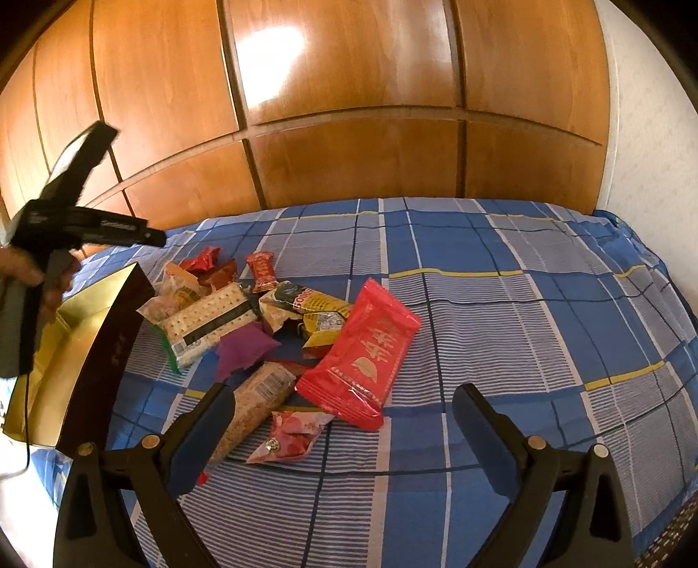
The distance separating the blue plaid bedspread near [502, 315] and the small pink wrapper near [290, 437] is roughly 0.212 meters.
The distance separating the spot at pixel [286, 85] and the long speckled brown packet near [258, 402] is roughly 0.473 meters.
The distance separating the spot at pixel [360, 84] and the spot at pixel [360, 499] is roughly 0.521 meters.
